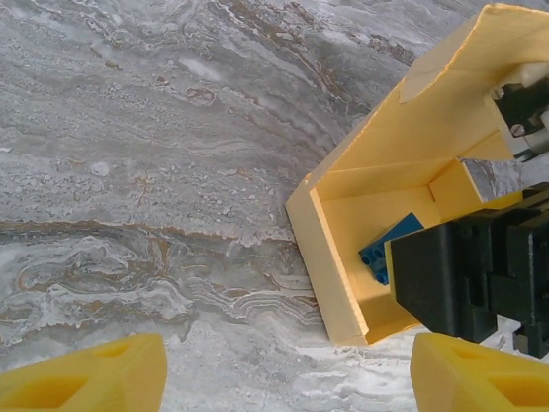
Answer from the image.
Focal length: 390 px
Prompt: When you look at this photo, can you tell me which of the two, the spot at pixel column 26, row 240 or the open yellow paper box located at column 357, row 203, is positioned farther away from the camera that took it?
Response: The open yellow paper box located at column 357, row 203.

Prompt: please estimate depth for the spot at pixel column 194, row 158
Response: 0.27 metres, roughly.

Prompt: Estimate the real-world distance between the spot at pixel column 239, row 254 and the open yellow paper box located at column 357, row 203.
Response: They're about 0.11 metres apart.

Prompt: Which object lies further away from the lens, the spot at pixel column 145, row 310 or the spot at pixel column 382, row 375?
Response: The spot at pixel column 382, row 375 is more distant.

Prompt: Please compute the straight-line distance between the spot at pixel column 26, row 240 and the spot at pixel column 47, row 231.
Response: 0.01 metres

